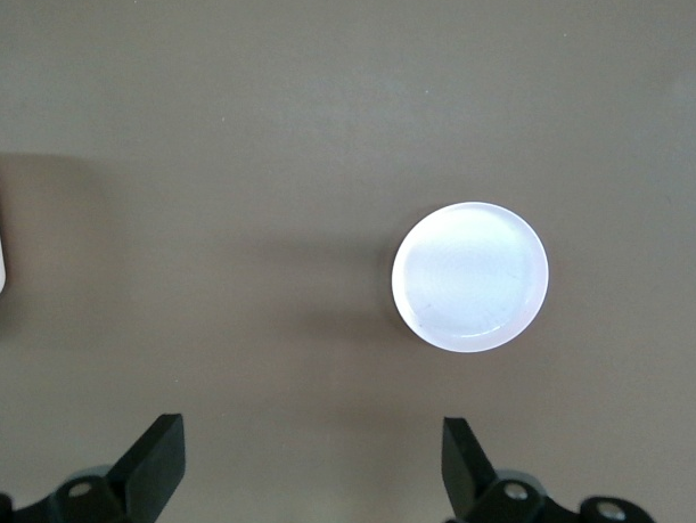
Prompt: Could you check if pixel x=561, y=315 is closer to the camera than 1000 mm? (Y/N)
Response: Y

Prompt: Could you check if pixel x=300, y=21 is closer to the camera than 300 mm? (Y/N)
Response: N

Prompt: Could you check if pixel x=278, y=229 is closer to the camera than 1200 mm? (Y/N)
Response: Y

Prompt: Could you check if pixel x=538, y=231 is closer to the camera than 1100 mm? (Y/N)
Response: Y

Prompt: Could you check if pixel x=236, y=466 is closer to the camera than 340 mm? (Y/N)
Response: N

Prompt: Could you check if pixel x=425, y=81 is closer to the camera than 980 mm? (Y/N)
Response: Y

